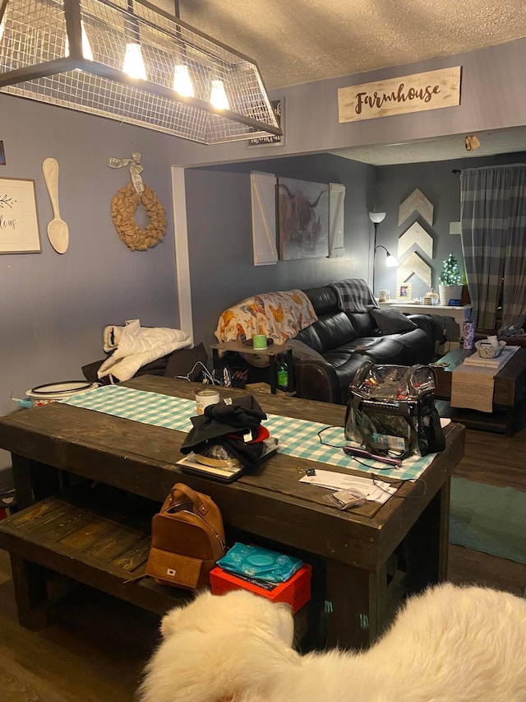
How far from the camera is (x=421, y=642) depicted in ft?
2.77

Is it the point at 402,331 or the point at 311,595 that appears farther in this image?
the point at 402,331

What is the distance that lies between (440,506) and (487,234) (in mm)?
5392

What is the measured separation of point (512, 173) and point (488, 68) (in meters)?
4.20

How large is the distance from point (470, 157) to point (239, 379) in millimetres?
4571

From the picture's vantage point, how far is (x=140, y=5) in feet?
5.18

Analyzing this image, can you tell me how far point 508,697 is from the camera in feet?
2.53

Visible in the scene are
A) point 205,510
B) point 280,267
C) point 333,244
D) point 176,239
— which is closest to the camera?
point 205,510

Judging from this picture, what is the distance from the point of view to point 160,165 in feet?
12.5

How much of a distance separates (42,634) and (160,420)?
92cm

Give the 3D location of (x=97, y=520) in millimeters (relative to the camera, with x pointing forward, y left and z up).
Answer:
(2012, 609, -623)

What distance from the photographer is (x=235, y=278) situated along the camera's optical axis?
4660mm

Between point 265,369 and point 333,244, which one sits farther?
point 333,244

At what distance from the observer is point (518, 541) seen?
8.57 ft

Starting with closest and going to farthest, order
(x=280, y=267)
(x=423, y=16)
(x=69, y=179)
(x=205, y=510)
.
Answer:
(x=205, y=510) → (x=423, y=16) → (x=69, y=179) → (x=280, y=267)

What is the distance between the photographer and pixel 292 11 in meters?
2.18

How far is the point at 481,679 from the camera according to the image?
78 centimetres

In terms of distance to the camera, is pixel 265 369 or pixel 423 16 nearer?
pixel 423 16

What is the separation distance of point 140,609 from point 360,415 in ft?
4.08

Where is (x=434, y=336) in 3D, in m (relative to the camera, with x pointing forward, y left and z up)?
(6.12, -1.92, 0.17)

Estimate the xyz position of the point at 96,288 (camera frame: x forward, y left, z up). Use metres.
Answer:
(3.43, 1.04, 0.39)

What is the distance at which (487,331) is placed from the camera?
653cm

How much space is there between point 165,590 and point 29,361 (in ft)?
6.38
